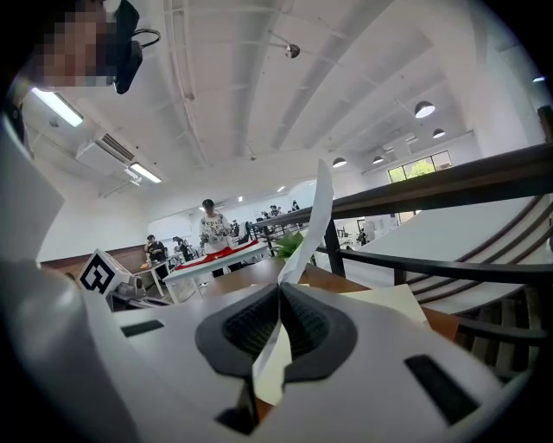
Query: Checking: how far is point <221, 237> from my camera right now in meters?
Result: 1.77m
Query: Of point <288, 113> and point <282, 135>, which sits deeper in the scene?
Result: point <282, 135>
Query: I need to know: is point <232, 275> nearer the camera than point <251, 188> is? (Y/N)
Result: Y
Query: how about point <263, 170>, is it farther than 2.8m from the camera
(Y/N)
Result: Y
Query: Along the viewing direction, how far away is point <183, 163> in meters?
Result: 3.21m
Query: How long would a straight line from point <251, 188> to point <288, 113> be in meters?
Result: 2.45m
